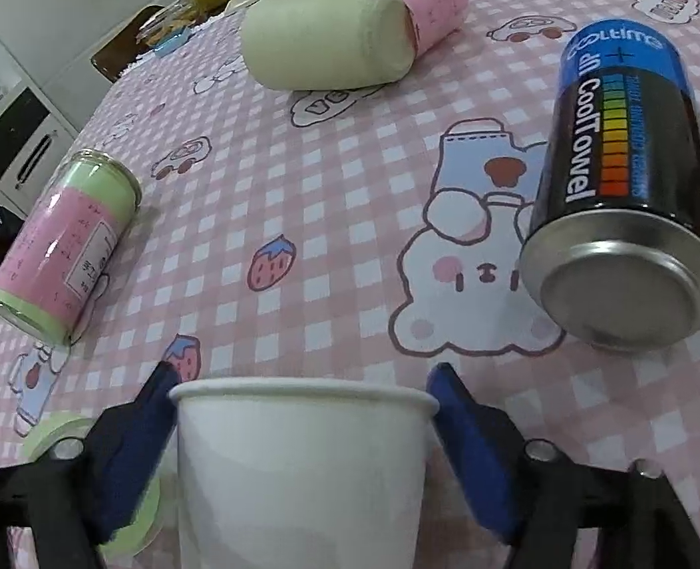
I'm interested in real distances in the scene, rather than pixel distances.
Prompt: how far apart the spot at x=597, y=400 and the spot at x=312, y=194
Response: 17.1 cm

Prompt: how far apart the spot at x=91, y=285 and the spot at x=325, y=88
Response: 21.3 cm

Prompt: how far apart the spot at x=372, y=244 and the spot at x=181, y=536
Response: 14.0 cm

